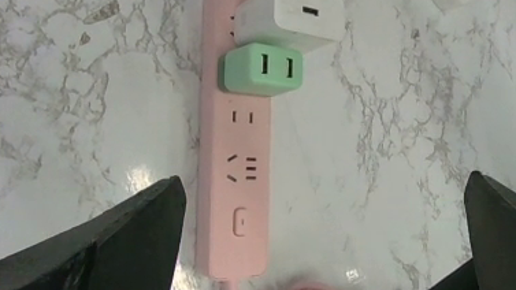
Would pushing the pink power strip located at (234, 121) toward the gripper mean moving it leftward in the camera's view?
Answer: no
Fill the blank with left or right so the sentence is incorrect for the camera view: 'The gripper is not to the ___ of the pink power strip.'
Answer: right
